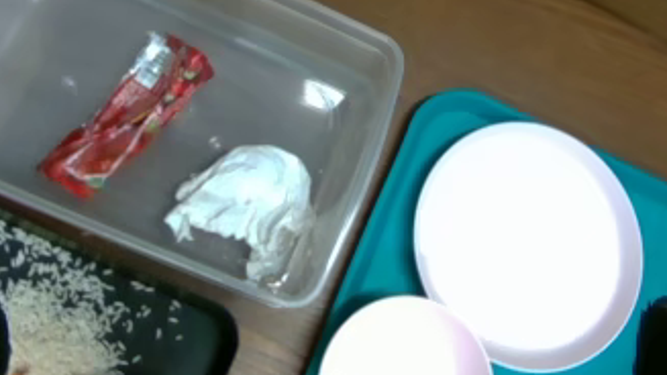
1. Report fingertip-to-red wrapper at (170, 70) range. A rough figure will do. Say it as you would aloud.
Forty centimetres
